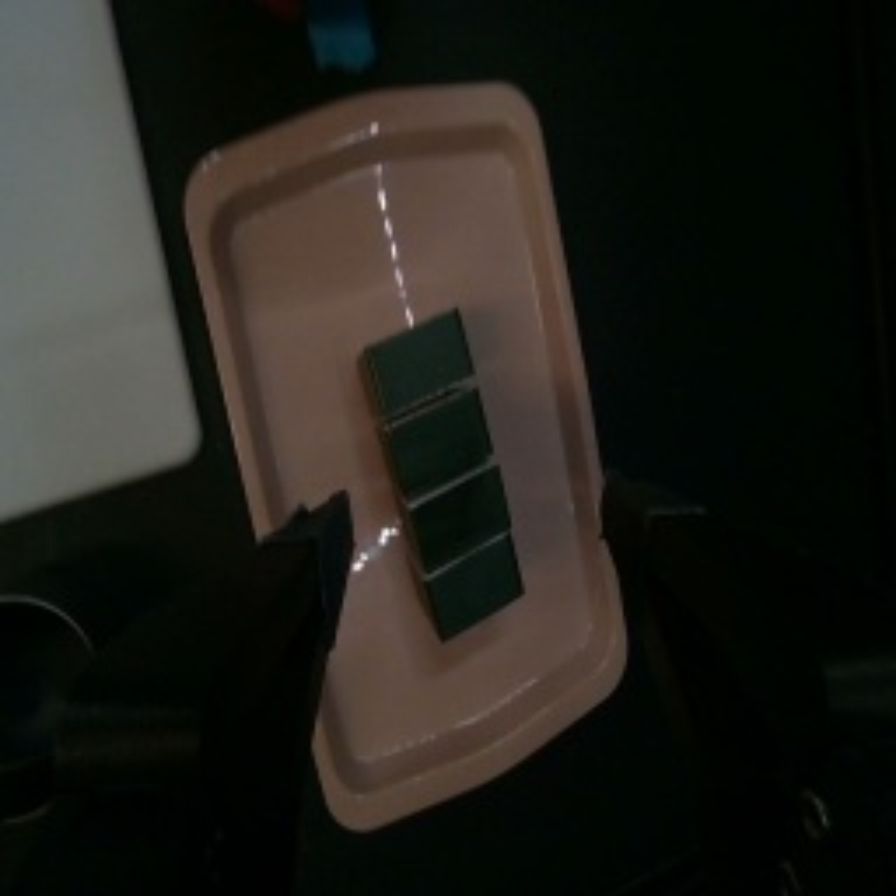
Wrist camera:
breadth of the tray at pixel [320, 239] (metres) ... 0.15
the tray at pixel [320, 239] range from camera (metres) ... 0.22
